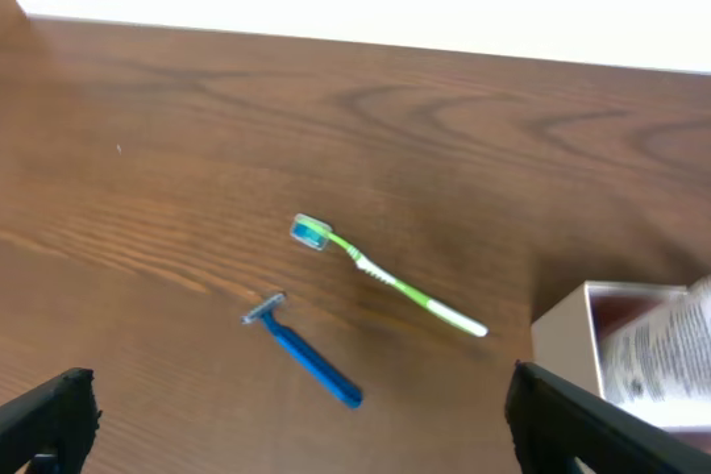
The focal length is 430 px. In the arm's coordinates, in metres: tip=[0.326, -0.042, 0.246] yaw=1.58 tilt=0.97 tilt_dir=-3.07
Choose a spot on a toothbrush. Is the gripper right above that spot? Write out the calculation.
Toothbrush: at (311, 231)
Spot straight below the gripper: (322, 450)
Gap right in the image ~ -0.006 m
Gap up in the image ~ 0.182 m
Image right, in the arm's axes = (cos(yaw), sin(yaw)) = (cos(1.58), sin(1.58)) = (-0.009, 1.000)
Image up, in the arm's axes = (-sin(yaw), cos(yaw)) = (-1.000, -0.009)
Move = gap right * image right + gap up * image up = -0.006 * (-0.009, 1.000) + 0.182 * (-1.000, -0.009) = (-0.182, -0.008) m
New position = tip + move = (0.326, -0.042) + (-0.182, -0.008) = (0.144, -0.050) m
Length of the move = sqrt((-0.182)**2 + (-0.008)**2) = 0.182 m
Lined up (within 0.02 m)? 0.182 >= 0.02, so no
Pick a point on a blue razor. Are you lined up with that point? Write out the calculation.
Blue razor: at (337, 383)
Spot straight below the gripper: (322, 450)
Gap right in the image ~ 0.012 m
Gap up in the image ~ 0.047 m
Image right, in the arm's axes = (cos(yaw), sin(yaw)) = (cos(1.58), sin(1.58)) = (-0.009, 1.000)
Image up, in the arm's axes = (-sin(yaw), cos(yaw)) = (-1.000, -0.009)
Move = gap right * image right + gap up * image up = 0.012 * (-0.009, 1.000) + 0.047 * (-1.000, -0.009) = (-0.047, 0.012) m
New position = tip + move = (0.326, -0.042) + (-0.047, 0.012) = (0.279, -0.030) m
Length of the move = sqrt((-0.047)**2 + 0.012**2) = 0.049 m
Lined up (within 0.02 m)? 0.049 >= 0.02, so no
